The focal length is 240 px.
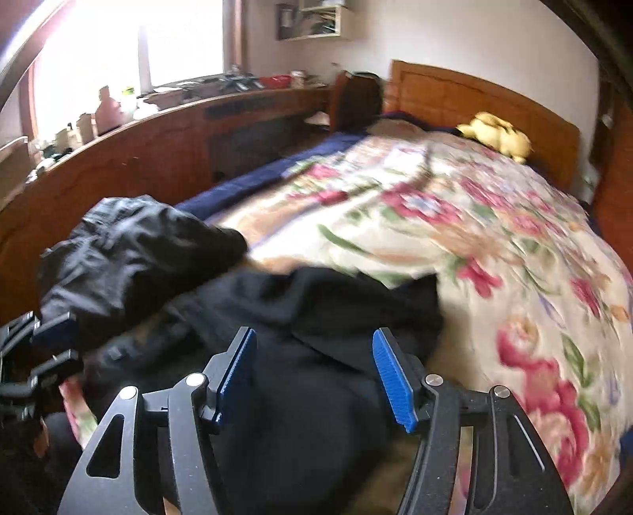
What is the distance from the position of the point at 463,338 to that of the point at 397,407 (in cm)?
23.7

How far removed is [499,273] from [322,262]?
0.31m

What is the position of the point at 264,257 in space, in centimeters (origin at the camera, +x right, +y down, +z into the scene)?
(-7.3, -1.7, 37.0)

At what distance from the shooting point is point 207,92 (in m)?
1.03

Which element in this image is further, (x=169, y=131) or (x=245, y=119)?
(x=245, y=119)

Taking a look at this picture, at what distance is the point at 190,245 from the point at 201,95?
1.27 m

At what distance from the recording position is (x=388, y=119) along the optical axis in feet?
3.92

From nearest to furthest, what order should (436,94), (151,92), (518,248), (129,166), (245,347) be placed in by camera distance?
(245,347) → (518,248) → (129,166) → (151,92) → (436,94)

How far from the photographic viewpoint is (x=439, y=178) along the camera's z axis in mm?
653

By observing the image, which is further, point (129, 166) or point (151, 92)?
point (151, 92)

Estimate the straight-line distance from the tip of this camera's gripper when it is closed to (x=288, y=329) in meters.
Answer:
0.08

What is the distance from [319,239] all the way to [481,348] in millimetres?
294

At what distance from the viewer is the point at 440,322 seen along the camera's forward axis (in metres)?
0.23

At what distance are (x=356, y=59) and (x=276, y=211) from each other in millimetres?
1674

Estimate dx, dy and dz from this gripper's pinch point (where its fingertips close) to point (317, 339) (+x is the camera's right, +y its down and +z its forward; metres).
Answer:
(0.003, 0.023, 0.069)

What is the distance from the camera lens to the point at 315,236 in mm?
409

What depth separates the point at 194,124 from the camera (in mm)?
832

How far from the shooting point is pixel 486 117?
89.7 centimetres

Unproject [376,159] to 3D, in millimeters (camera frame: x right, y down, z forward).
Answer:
(218, -372, 769)

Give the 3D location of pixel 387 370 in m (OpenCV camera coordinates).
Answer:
(0.029, 0.040, 0.088)

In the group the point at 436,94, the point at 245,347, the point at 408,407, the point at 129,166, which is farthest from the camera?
the point at 436,94

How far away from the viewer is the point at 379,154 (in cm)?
82.5

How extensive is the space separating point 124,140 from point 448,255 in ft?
3.42

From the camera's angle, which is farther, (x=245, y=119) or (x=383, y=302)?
(x=245, y=119)

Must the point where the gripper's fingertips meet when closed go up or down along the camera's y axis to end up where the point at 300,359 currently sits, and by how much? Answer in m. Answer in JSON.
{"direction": "down", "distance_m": 0.038}

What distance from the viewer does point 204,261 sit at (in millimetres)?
324

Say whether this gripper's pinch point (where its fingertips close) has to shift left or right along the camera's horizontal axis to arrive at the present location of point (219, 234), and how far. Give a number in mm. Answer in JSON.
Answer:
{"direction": "left", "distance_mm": 132}
